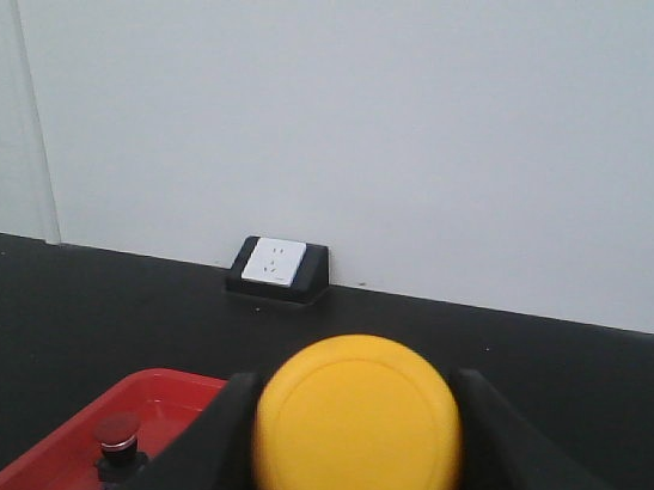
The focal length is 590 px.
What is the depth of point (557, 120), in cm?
78.6
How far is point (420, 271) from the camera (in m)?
0.936
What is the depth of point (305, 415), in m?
0.099
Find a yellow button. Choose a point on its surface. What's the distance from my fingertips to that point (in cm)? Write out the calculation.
Where the fingertips would meet: pixel (354, 416), depth ~ 12.0 cm
Yellow button: pixel (359, 429), depth ~ 9.7 cm
Forward = object depth - fingertip depth = 9.7 - 12.0 = -2.3 cm
Right of the fingertips ~ 0.1 cm
Down from the fingertips ~ -0.4 cm
Total distance = sqrt(forward**2 + right**2 + down**2) = sqrt((-2.3)**2 + 0.1**2 + (-0.4)**2) = 2.3 cm
